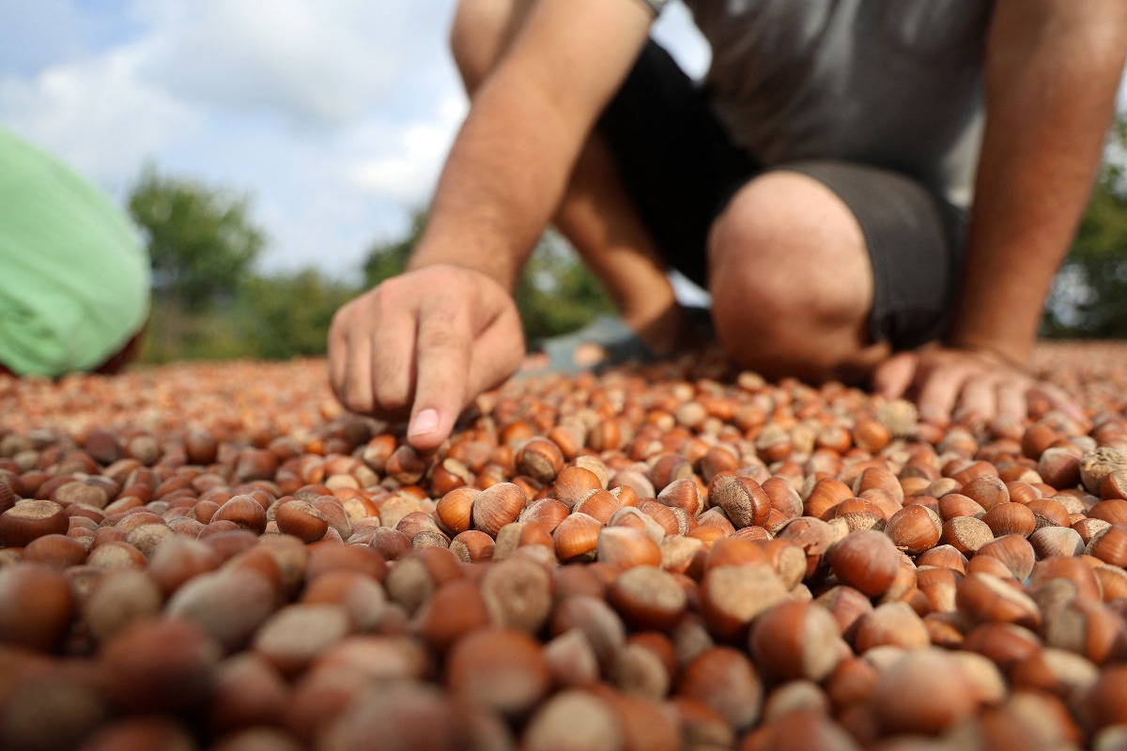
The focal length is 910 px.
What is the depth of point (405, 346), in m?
0.32
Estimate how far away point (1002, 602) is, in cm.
21.4
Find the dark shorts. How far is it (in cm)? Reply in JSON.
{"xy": [714, 170], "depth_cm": 62.6}
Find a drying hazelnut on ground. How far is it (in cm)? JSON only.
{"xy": [160, 666], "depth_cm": 17.6}
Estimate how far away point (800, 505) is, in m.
0.28
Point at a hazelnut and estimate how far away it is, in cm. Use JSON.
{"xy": [866, 560], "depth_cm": 22.9}
